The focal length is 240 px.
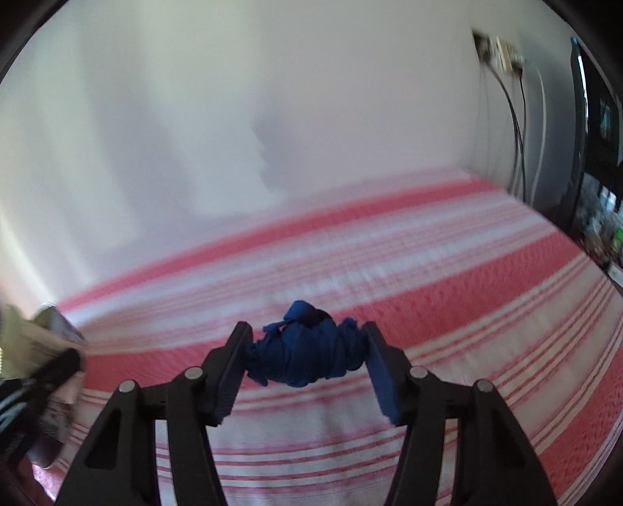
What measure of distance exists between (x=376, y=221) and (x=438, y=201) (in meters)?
0.105

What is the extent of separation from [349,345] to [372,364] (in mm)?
14

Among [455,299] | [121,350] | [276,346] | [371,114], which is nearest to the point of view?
[276,346]

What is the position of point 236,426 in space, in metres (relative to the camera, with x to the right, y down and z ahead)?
(-0.047, 0.112, 0.134)

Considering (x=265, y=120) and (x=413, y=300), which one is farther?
(x=265, y=120)

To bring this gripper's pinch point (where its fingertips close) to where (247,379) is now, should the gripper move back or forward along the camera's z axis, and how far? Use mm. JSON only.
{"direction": "forward", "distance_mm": 35}

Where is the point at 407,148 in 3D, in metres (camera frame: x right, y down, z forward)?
(0.167, -0.189, 0.332)

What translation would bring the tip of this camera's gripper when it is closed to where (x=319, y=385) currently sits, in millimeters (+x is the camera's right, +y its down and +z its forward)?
(9, 46, 20)

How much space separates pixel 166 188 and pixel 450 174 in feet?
1.566

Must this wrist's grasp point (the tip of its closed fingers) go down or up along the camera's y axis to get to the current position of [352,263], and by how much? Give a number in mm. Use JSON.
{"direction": "up", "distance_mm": 37}

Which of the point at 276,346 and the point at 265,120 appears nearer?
the point at 276,346

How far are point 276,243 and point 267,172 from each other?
4.26 inches

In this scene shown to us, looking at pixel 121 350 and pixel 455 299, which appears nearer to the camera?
pixel 455 299

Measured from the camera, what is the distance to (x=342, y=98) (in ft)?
0.894

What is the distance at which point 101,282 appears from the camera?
1.189 feet

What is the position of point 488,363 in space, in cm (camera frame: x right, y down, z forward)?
(12.9, 7.0, 12.1)

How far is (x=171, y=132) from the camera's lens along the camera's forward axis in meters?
0.254

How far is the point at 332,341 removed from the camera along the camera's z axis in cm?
10.2

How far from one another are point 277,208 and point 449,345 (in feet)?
0.978

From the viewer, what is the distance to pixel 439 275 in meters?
0.196

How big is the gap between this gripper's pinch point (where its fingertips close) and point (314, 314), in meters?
0.020

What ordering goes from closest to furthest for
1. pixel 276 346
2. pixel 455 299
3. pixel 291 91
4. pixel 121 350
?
pixel 276 346 → pixel 455 299 → pixel 121 350 → pixel 291 91

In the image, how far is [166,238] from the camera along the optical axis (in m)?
0.347

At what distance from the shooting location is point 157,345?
8.16 inches

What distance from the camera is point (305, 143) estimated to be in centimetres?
30.6

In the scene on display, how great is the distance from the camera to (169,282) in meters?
0.295

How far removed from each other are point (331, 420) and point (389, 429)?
0.037 metres
